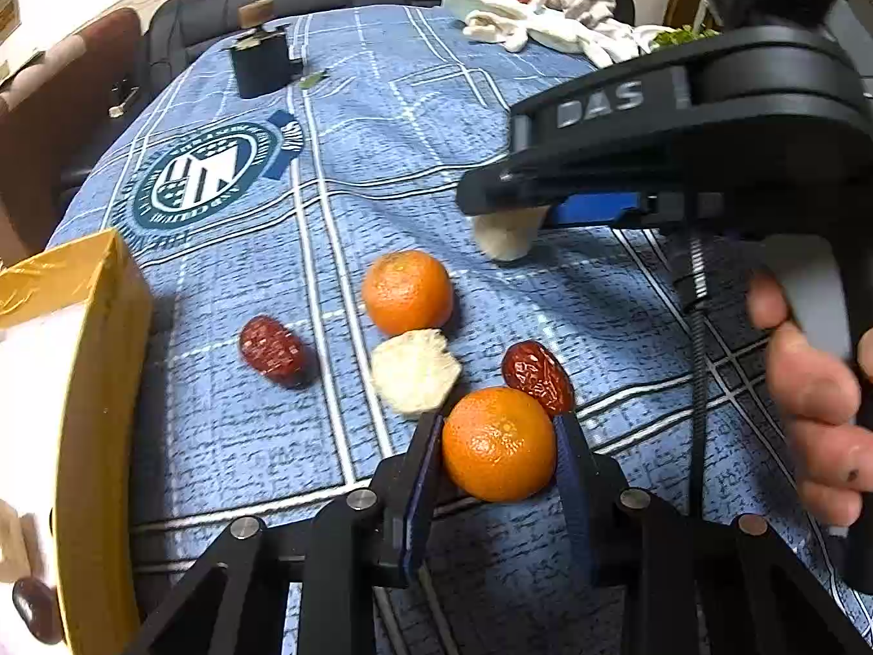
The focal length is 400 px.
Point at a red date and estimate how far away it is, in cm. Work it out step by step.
Pixel: (537, 379)
Endpoints: (506, 351), (574, 403)
Size in pixels = √((574 - 506)² + (403 - 351)²) = 86 px
Actual size ≈ 3.0 cm
Depth = focal length × actual size / size in pixels = 400 × 3.0 / 86 = 14.0 cm
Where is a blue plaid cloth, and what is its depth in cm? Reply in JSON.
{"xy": [362, 168], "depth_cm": 21.3}
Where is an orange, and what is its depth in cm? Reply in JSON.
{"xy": [498, 444], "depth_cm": 10.5}
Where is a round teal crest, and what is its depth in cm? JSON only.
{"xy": [206, 172], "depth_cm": 20.6}
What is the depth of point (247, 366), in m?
0.136
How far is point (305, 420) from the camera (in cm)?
12.8
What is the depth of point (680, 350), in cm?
16.1
